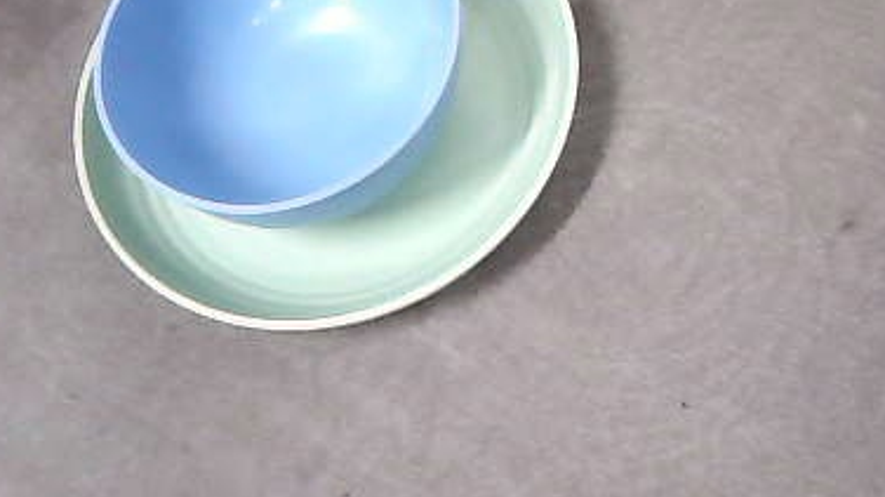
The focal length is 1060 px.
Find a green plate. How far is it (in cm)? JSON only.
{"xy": [361, 267], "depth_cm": 39.9}
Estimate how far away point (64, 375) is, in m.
0.416
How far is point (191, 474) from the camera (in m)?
0.394
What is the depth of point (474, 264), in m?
0.402
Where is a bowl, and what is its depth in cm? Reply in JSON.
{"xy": [278, 50], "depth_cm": 43.0}
